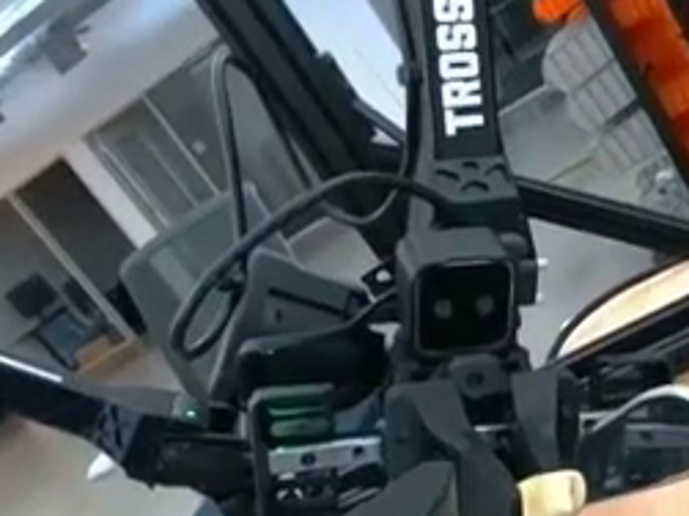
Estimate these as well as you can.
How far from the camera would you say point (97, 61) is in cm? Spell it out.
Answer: five hundred fifty-nine centimetres
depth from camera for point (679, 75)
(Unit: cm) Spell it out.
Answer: two hundred thirty-three centimetres
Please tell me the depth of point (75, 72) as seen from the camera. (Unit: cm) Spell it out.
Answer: five hundred sixty centimetres
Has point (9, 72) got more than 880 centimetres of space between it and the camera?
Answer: no
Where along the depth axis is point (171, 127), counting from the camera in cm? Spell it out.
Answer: five hundred sixty-five centimetres
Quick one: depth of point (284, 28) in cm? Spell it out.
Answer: fifty-five centimetres
